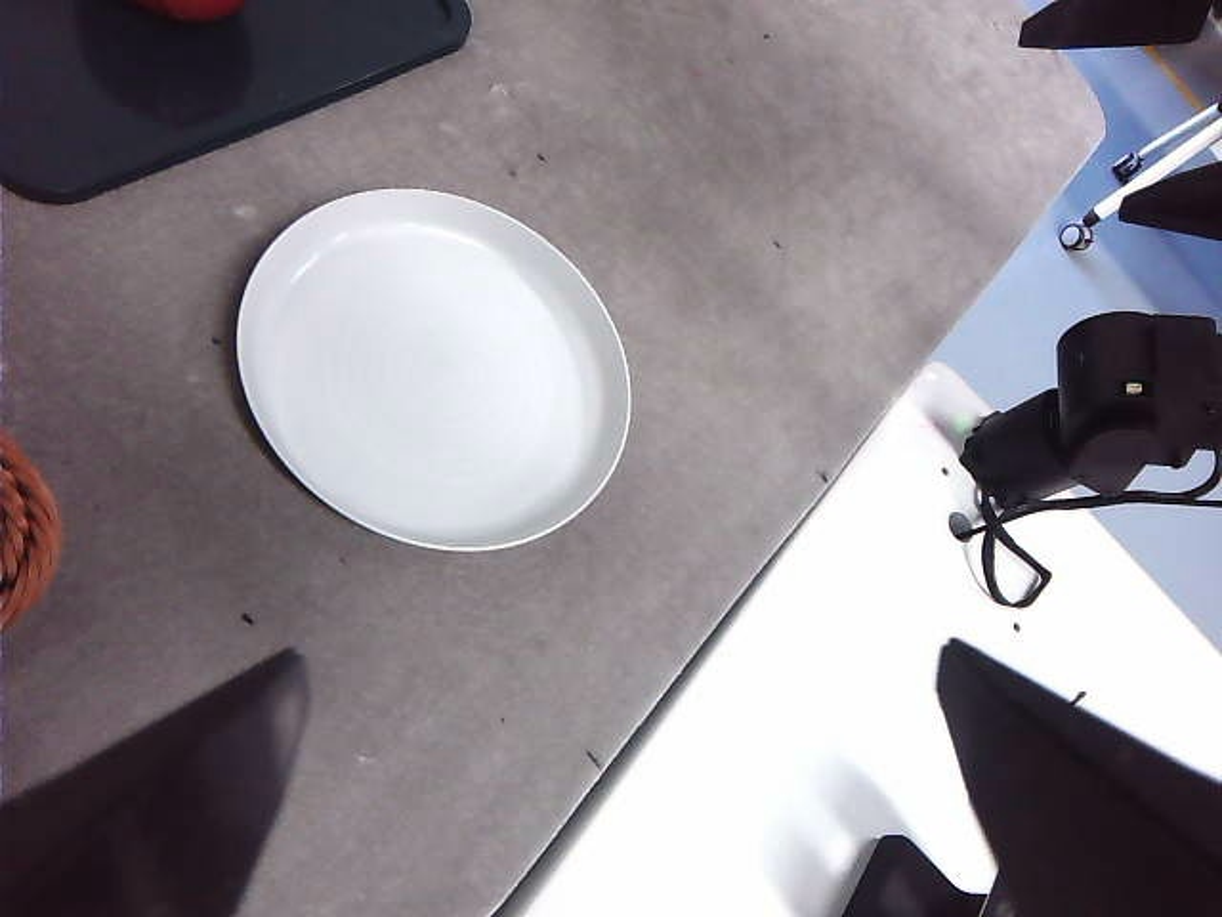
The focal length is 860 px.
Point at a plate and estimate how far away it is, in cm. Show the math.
Location: (434, 367)
Opposite edges: (290, 226), (578, 514)
Apparent size = √((578 − 290)² + (514 − 226)²) = 407 px
Real size ≈ 18.8 cm
Distance from the camera = focal length × real size ÷ apparent size = 860 × 18.8 ÷ 407 = 39.7 cm
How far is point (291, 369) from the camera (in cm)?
38.6
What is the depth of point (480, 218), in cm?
45.1
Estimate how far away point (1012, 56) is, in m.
0.821
